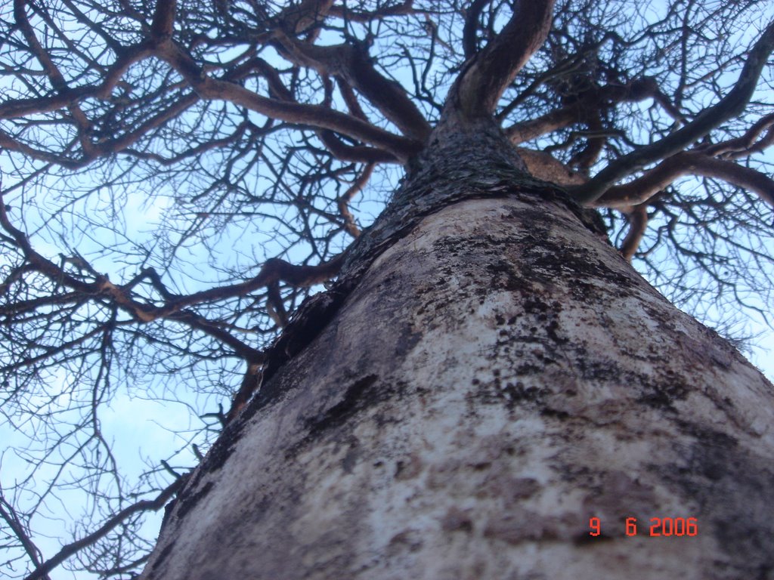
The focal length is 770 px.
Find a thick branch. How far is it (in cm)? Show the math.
Pixel: (358, 79)
Endpoints: (278, 33), (429, 126)
Span in the image = √((429 - 278)² + (126 - 33)²) = 177 px
Physical span ≈ 80.0 cm
Depth = focal length × physical span / span in the image = 770 × 80.0 / 177 = 348.0 cm
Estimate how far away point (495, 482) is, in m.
0.81
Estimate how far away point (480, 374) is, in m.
0.94
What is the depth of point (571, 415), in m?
0.87
